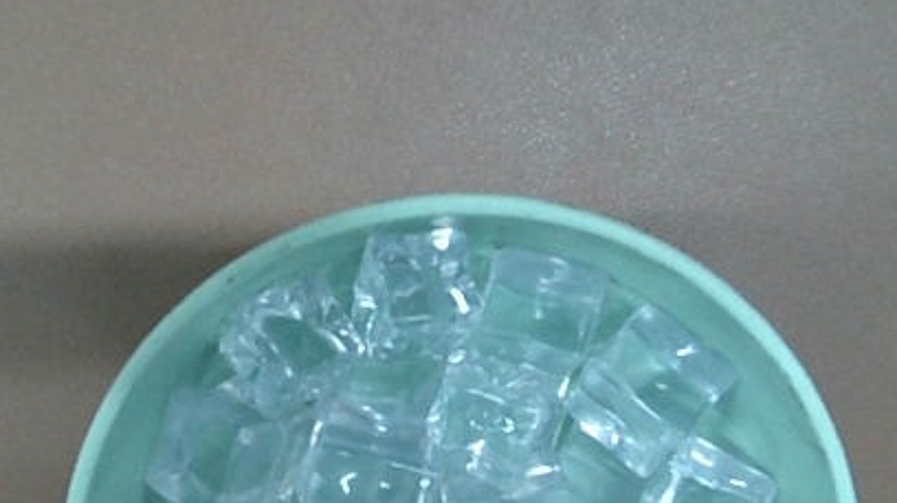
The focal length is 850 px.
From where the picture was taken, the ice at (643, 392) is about one hundred fifty-eight millimetres away.
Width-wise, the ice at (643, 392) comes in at twenty-six millimetres.
